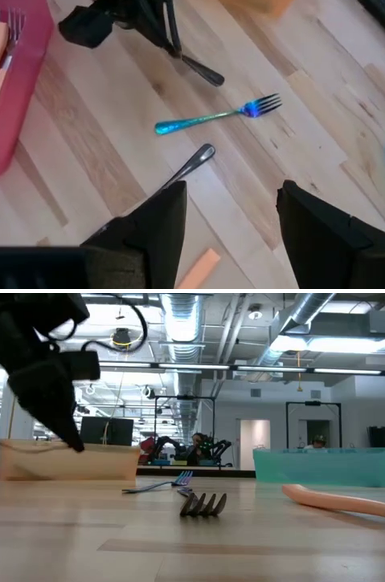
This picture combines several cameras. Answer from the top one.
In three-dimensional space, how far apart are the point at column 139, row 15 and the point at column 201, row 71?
About 128mm.
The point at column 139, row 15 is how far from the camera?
About 299mm.
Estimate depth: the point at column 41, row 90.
About 376mm.
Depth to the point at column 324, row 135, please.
About 390mm.
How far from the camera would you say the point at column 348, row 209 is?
About 360mm.
